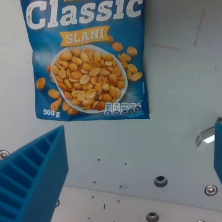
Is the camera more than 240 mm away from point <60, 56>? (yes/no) yes
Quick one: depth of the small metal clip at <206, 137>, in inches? 18.4
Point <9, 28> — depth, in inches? 17.2
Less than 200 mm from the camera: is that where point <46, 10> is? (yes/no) no
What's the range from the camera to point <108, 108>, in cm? 44.1
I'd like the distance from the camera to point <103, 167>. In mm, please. 513
